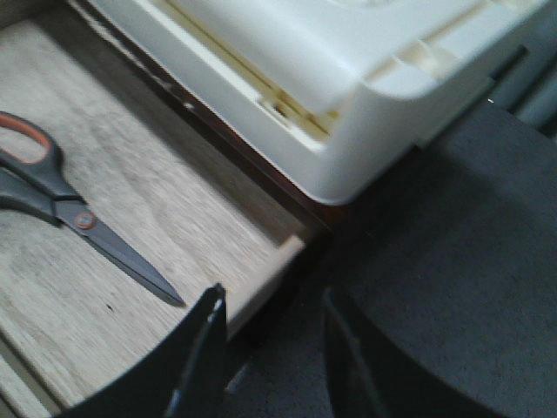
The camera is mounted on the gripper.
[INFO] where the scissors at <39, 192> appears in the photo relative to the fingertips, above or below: above
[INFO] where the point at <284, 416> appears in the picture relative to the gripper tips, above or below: below
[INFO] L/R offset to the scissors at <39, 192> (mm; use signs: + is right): -148
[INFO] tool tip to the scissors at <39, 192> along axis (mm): 154
